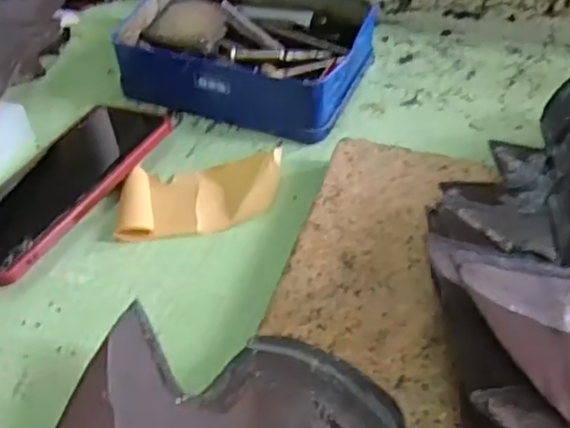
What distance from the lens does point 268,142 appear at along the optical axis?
49.5 cm

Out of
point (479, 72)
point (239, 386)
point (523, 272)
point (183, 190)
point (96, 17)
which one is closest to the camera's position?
point (523, 272)

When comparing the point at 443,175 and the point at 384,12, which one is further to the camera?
the point at 384,12

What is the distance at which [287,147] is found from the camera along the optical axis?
1.622ft

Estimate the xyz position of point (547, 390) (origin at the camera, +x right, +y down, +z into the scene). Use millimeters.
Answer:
(104, 70, 273)

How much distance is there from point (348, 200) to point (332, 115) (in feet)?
0.304

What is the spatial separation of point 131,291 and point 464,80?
30.0 cm

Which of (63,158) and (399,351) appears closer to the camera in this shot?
(399,351)

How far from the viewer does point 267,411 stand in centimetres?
32.4

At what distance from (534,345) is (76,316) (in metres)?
0.254

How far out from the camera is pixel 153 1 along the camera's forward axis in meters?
0.551

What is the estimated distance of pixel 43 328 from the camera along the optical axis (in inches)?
15.52

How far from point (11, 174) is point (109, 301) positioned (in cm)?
14.5

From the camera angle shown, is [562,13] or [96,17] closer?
[562,13]

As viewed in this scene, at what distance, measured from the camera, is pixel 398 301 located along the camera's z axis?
0.369 metres

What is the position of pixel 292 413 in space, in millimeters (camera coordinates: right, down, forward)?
(3, 93, 322)

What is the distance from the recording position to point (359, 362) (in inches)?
13.69

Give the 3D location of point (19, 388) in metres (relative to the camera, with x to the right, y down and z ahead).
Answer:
(-0.144, 0.095, 0.370)

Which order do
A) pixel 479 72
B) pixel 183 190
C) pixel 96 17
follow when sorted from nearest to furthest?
1. pixel 183 190
2. pixel 479 72
3. pixel 96 17

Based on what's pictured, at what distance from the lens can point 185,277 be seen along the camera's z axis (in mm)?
413

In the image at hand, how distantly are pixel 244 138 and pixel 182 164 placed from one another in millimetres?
50

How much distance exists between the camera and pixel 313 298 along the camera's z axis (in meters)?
0.375

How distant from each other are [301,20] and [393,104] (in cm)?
10.4
